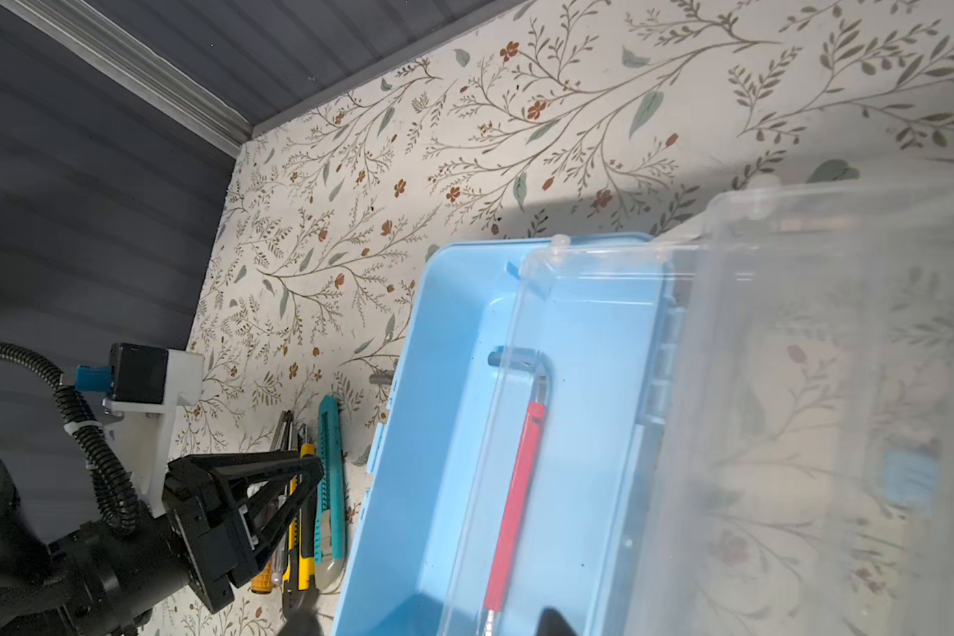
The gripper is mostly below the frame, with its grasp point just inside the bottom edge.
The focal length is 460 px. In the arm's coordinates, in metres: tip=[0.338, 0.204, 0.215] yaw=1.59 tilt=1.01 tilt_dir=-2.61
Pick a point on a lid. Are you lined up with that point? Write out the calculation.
Lid: pixel (812, 532)
Where the gripper would land, going straight down: (658, 586)
Error right in the picture ≈ 0.071 m
Error up in the picture ≈ 0.023 m
Picture right, in the arm's axes = (cos(yaw), sin(yaw)) = (cos(1.59), sin(1.59)) = (-0.019, 1.000)
Picture up, in the arm's axes = (-sin(yaw), cos(yaw)) = (-1.000, -0.019)
Move = error right × picture right + error up × picture up = 0.071 × (-0.019, 1.000) + 0.023 × (-1.000, -0.019) = (-0.024, 0.071) m
New position = tip + move = (0.338, 0.204) + (-0.024, 0.071) = (0.314, 0.275) m
Length of the move = √((-0.024)² + 0.071²) = 0.075 m
Lined up (within 0.02 m)? 0.075 ≥ 0.02, so no
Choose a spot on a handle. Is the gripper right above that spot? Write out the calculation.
Handle: pixel (529, 441)
Where the gripper would land, going straight down: (658, 586)
Error right in the picture ≈ -0.065 m
Error up in the picture ≈ 0.082 m
Picture right, in the arm's axes = (cos(yaw), sin(yaw)) = (cos(1.59), sin(1.59)) = (-0.019, 1.000)
Picture up, in the arm's axes = (-sin(yaw), cos(yaw)) = (-1.000, -0.019)
Move = error right × picture right + error up × picture up = -0.065 × (-0.019, 1.000) + 0.082 × (-1.000, -0.019) = (-0.081, -0.067) m
New position = tip + move = (0.338, 0.204) + (-0.081, -0.067) = (0.257, 0.137) m
Length of the move = √((-0.081)² + (-0.067)²) = 0.105 m
Lined up (within 0.02 m)? 0.105 ≥ 0.02, so no
